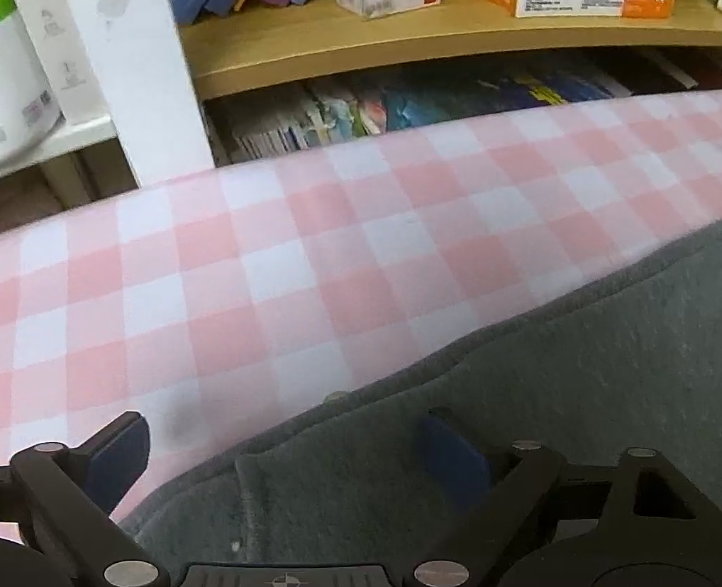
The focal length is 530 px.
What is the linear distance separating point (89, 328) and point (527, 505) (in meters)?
0.18

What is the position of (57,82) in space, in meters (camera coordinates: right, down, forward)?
(-0.172, -0.123, 0.252)

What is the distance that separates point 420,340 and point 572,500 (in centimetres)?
10.5

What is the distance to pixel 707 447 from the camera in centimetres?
15.2

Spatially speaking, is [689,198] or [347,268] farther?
[689,198]

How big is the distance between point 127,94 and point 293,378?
5.57 inches

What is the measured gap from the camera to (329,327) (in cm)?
19.3

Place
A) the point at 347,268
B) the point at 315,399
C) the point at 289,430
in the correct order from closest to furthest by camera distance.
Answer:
the point at 289,430 → the point at 315,399 → the point at 347,268

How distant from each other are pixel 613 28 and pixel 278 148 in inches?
9.05

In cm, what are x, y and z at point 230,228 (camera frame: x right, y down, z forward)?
(-5.6, -2.8, 22.3)

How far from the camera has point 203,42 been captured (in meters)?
0.25

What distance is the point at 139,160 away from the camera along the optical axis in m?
0.23

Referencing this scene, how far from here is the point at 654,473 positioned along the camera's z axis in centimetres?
8.4

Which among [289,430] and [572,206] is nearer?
[289,430]

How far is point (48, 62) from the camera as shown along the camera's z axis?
240mm

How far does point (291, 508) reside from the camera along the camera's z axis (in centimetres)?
13.1

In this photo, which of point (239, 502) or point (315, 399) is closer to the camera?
point (239, 502)

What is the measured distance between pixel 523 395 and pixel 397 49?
0.19 metres

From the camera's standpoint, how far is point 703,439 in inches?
6.06

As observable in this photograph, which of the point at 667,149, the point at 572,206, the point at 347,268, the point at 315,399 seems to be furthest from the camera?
the point at 667,149

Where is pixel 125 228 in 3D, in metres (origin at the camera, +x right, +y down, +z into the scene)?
(-0.107, -0.030, 0.224)

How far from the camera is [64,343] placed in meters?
0.19

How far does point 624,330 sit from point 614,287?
0.064 ft
